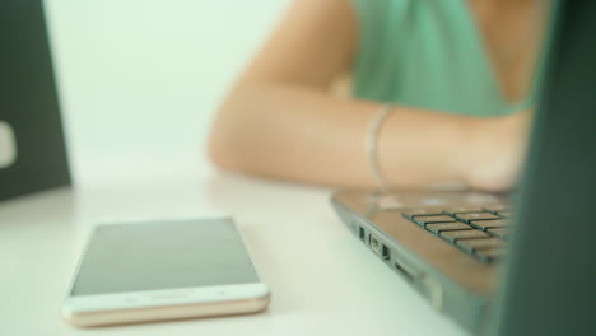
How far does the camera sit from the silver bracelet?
Approximately 55.0 cm.

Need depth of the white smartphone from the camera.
Approximately 32.2 cm.

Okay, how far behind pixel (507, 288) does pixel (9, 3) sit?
Approximately 26.6 cm.

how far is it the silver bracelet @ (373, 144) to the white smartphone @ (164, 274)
Approximately 26.0 cm.

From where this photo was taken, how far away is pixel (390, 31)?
Approximately 76.4 cm.

